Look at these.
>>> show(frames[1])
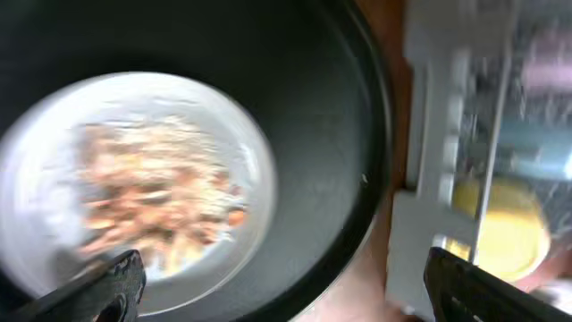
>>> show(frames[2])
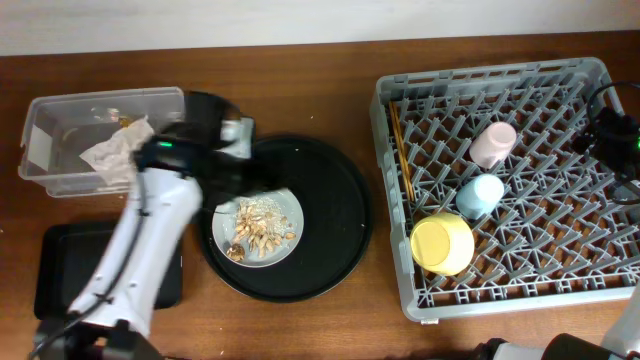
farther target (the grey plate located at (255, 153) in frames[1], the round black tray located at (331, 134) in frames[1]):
The round black tray.
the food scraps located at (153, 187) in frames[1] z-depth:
21.8 centimeters.
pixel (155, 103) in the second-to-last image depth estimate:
20.7 centimeters.
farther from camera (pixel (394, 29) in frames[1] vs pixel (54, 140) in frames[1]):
Pixel (394, 29) in frames[1].
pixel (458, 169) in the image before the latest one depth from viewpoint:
30.3 centimeters.
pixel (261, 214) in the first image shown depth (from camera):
27.3 centimeters.
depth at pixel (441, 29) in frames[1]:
28.8 centimeters.
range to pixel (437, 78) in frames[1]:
29.8 centimeters.
